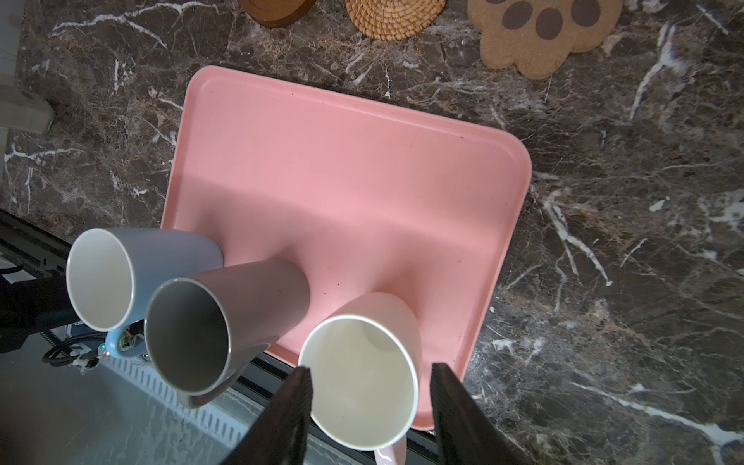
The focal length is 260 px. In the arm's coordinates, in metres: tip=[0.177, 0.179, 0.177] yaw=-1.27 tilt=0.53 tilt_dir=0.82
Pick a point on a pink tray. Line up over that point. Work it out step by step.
Pink tray: pixel (381, 192)
Spot straight below the gripper: (417, 284)
Gap right in the picture ≈ -0.035 m
Gap up in the picture ≈ 0.085 m
Picture right, in the arm's axes = (cos(yaw), sin(yaw)) = (cos(-1.27), sin(-1.27)) = (0.296, -0.955)
Picture up, in the arm's axes = (-sin(yaw), cos(yaw)) = (0.955, 0.296)
Move = gap right · picture right + gap up · picture up = -0.035 · (0.296, -0.955) + 0.085 · (0.955, 0.296) = (0.071, 0.059) m
Goal = tip + move = (0.177, 0.179) + (0.071, 0.059) = (0.248, 0.238) m
Distance to move = √(0.071² + 0.059²) = 0.092 m
Already lined up (within 0.02 m)? 0.092 ≥ 0.02, so no
